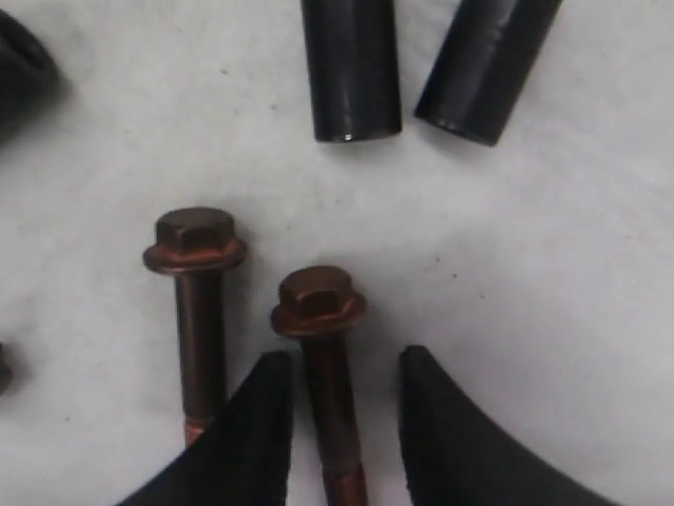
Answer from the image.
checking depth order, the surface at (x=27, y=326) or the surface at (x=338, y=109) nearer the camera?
surface at (x=338, y=109)
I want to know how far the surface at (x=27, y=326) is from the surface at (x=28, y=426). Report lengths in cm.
2.6
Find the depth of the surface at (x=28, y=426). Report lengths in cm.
12.3
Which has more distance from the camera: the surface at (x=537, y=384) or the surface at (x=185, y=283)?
surface at (x=537, y=384)
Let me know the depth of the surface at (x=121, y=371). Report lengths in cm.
12.1
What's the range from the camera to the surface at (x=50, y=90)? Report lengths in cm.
10.6
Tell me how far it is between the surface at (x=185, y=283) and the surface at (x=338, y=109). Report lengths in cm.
4.5
